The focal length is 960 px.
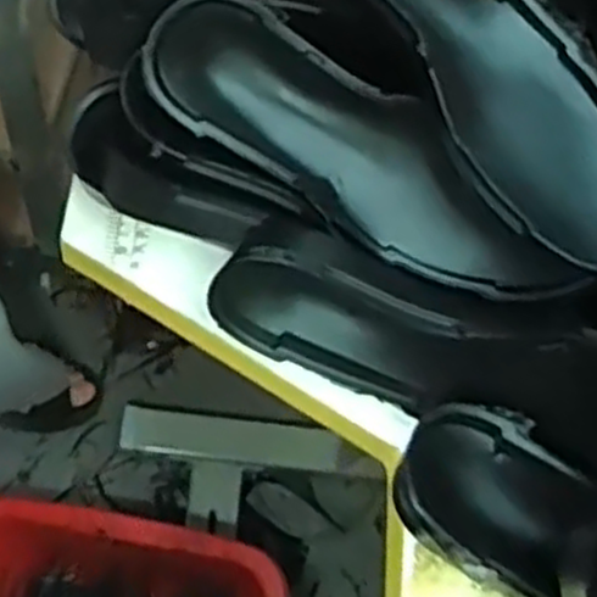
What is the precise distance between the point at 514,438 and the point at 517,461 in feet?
0.046

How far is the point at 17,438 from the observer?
3.863 ft

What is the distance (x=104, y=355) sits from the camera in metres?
1.235

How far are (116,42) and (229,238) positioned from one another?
14.0 centimetres

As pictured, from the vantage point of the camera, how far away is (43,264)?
1250 millimetres

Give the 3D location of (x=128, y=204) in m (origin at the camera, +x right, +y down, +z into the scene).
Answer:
(-0.094, -0.052, 0.519)

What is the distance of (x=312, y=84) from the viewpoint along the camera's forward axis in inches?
19.69

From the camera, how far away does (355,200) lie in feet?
1.695

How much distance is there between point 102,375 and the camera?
4.019 ft

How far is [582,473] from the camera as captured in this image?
20.27 inches

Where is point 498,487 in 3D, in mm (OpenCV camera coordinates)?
(101, 94, 519)

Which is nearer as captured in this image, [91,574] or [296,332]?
[296,332]

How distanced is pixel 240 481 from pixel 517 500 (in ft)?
2.225

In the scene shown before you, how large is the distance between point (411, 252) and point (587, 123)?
11.1 cm

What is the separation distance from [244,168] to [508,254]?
149 mm

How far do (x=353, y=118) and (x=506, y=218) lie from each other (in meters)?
0.096

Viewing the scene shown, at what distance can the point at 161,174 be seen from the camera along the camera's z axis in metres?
0.500

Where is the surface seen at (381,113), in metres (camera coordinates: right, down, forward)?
(0.044, -0.098, 0.506)

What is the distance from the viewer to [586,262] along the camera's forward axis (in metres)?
0.476
